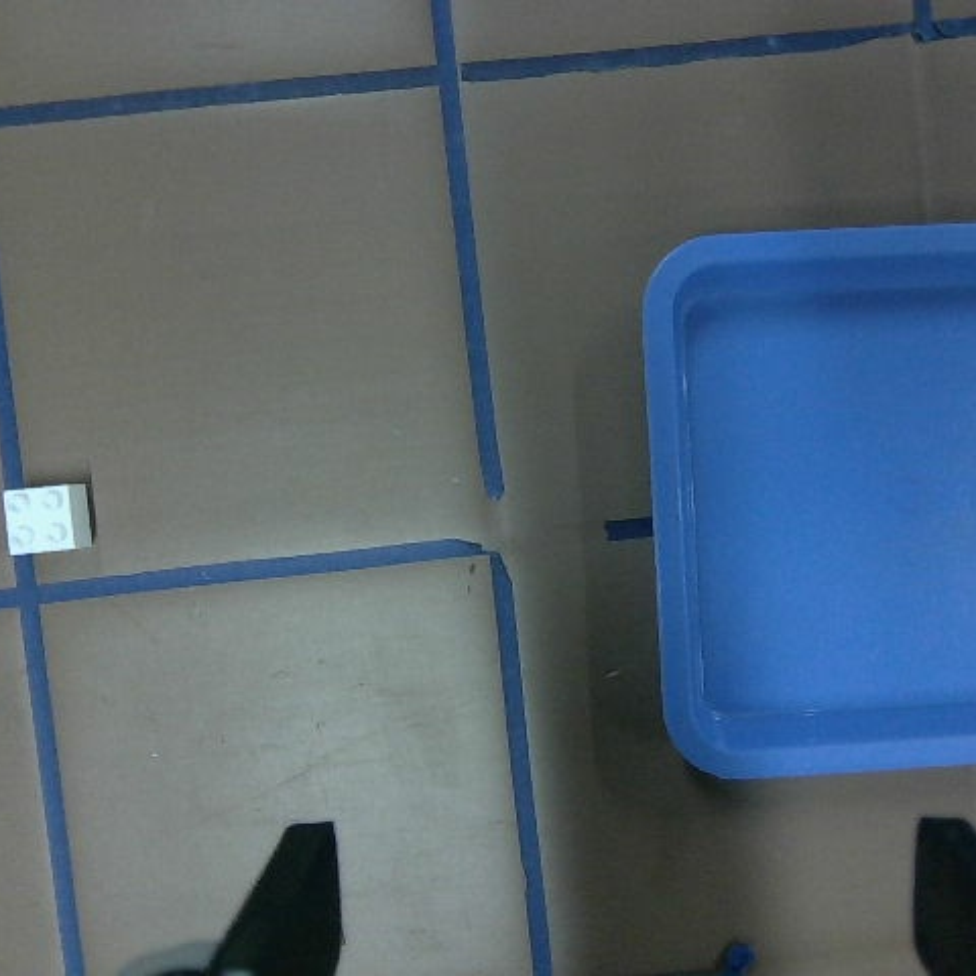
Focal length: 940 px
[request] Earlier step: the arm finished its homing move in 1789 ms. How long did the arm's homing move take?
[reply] 1789 ms
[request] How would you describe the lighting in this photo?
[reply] The lighting is rather dim and uneven, with soft shadows on the surface.
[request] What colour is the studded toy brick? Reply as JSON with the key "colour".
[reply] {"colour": "white"}
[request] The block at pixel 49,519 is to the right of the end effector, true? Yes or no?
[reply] no
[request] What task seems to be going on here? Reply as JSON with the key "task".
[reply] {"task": "probably picking up a toy block and placing it in a tray"}
